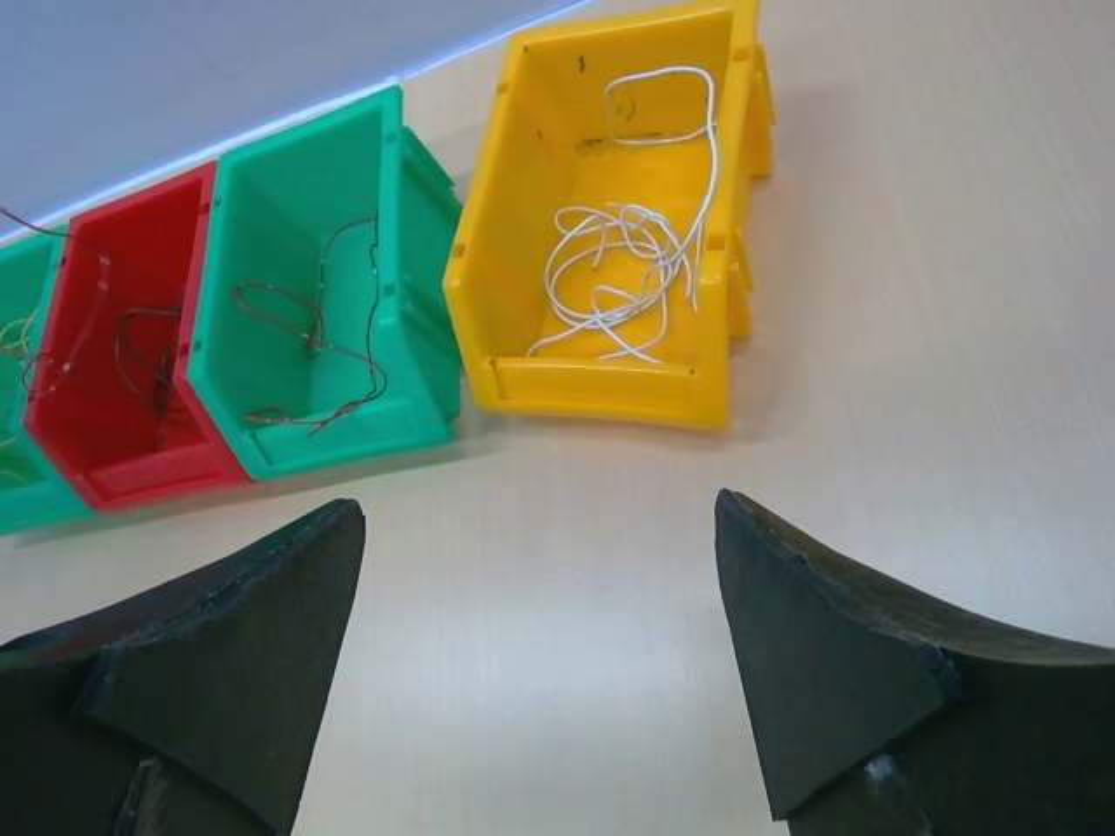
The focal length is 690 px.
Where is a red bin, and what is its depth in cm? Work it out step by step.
Location: (117, 418)
Edges: (110, 202), (143, 503)
Size in pixels = sqrt((143 - 110)^2 + (503 - 202)^2) = 303 px
Physical size ≈ 18.3 cm
Distance = focal length * physical size / size in pixels = 690 * 18.3 / 303 = 41.7 cm
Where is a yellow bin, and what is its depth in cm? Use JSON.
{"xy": [551, 155], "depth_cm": 35.8}
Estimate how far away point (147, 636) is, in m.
0.08
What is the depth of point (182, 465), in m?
0.37
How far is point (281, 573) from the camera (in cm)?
10.6
